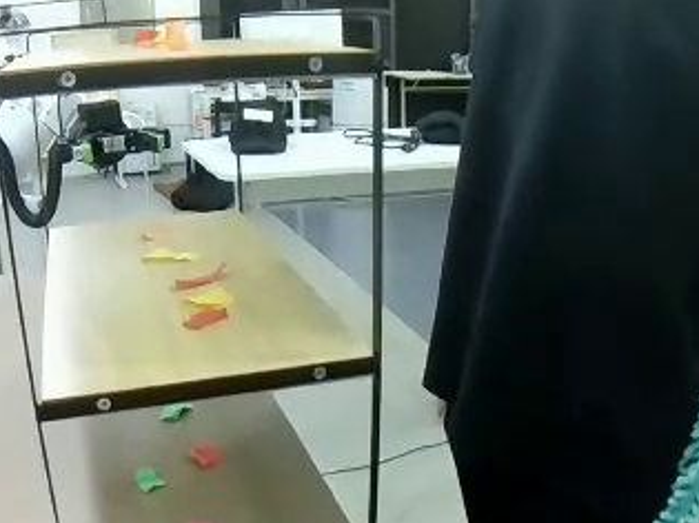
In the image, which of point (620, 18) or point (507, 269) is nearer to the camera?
point (620, 18)

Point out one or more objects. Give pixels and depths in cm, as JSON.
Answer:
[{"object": "shelf", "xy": [200, 315], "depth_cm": 53.9}]

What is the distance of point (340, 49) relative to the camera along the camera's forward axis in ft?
1.377

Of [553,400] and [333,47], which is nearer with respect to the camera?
[333,47]

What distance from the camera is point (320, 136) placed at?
2.432 m

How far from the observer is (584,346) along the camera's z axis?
65.1 cm

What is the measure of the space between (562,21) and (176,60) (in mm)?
364

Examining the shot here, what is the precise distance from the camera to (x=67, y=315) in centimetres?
54.7

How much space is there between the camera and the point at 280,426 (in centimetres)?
72.1

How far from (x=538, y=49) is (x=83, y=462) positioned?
53.1 centimetres

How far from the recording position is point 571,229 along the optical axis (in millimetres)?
641

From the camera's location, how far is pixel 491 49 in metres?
0.718

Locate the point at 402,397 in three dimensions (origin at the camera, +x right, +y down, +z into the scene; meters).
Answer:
(0.177, 0.445, 2.595)

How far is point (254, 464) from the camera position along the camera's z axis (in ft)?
2.149

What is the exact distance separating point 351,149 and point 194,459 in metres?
1.606

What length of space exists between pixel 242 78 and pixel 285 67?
0.076ft

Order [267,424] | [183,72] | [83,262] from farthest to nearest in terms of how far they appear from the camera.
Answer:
[267,424], [83,262], [183,72]

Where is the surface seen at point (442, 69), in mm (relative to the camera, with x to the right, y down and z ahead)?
(809, -1654, 6737)
